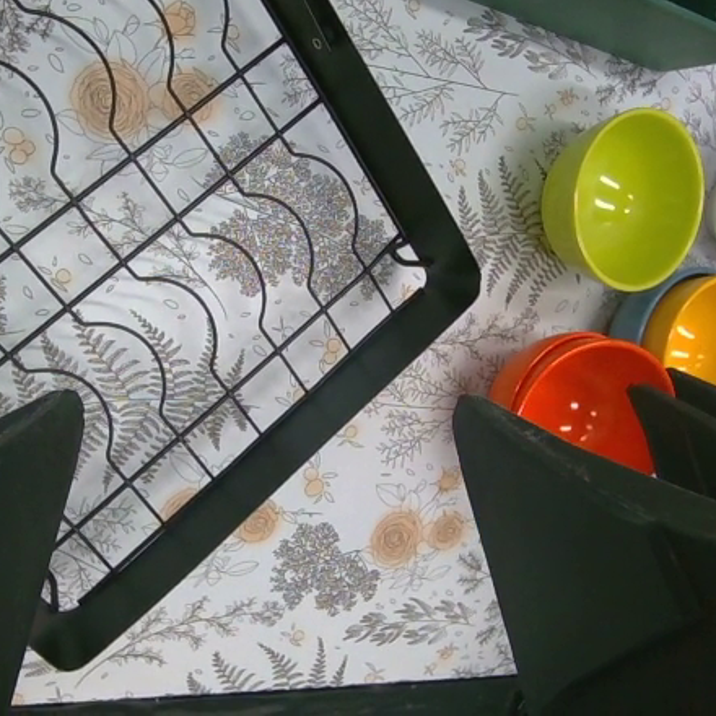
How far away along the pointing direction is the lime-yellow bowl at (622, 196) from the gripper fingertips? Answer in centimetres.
26.4 cm
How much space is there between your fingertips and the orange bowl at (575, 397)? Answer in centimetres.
34.8 cm
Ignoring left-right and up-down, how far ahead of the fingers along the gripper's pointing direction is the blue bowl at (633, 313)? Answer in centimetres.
21.2 cm
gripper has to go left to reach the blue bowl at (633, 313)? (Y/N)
N
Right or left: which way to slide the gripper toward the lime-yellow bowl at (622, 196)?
right
